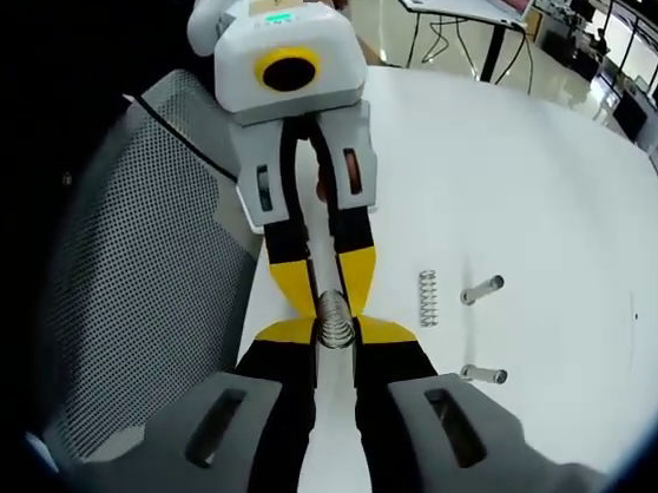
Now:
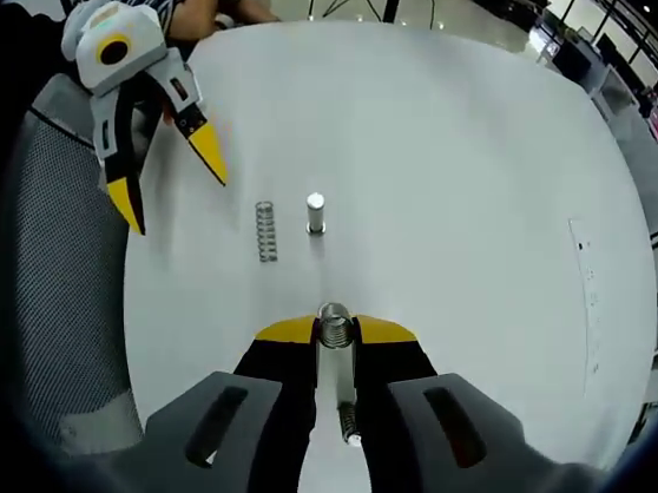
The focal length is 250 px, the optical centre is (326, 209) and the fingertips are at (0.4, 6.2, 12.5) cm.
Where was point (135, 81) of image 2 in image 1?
[298, 121]
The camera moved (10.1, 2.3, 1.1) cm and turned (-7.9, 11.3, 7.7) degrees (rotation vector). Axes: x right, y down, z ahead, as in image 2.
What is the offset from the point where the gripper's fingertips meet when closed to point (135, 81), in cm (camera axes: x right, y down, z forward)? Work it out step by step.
Match in image 1: (298, 121)
Lens distortion: too large to triangulate
Depth: about 14.5 cm
Right of the camera: about -16.3 cm
Down from the camera: about -10.9 cm
Offset = (right, down, depth) - fingertips = (-16.3, -10.9, 14.5) - (0.4, 6.2, 12.5) = (-16.7, -17.1, 2.0) cm
Between the fingers? no
